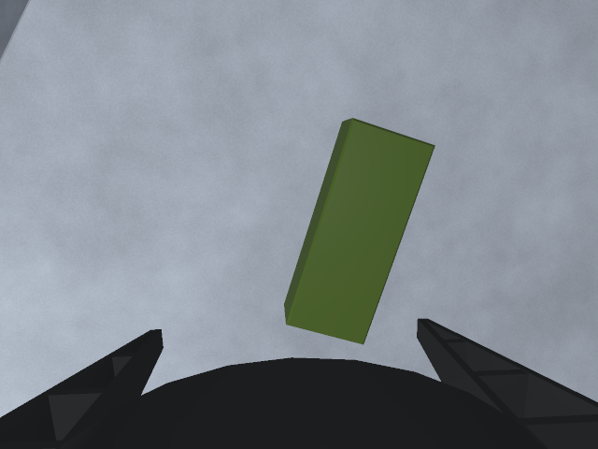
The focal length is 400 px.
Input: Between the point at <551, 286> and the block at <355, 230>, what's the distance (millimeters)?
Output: Around 132 mm.
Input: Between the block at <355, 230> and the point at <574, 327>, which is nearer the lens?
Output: The closer one is the block at <355, 230>.
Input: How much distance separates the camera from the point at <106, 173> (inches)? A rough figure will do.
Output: 8 in or so.
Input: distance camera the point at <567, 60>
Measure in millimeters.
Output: Looks like 209 mm.
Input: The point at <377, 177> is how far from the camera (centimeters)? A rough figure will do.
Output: The point at <377, 177> sits about 18 cm away.
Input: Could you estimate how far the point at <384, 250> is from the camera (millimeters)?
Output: That's 192 mm.
